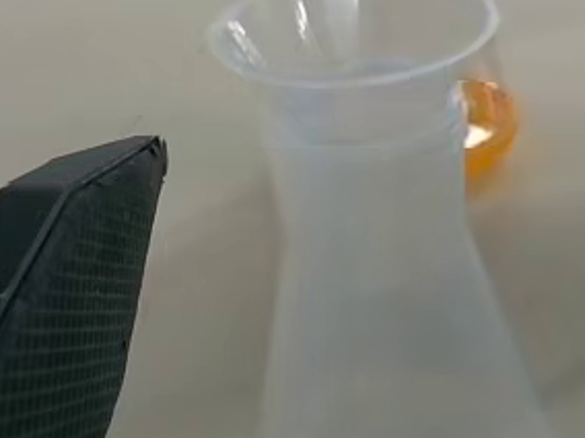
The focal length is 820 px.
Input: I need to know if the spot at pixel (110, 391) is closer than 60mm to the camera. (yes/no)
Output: No
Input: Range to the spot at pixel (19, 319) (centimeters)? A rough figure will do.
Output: 7cm
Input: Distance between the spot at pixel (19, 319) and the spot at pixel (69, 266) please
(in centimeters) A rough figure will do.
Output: 1cm
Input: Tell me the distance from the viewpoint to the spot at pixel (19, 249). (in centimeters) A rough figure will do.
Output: 7cm
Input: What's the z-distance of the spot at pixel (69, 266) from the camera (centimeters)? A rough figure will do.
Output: 7cm
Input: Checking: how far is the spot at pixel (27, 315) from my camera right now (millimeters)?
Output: 68mm
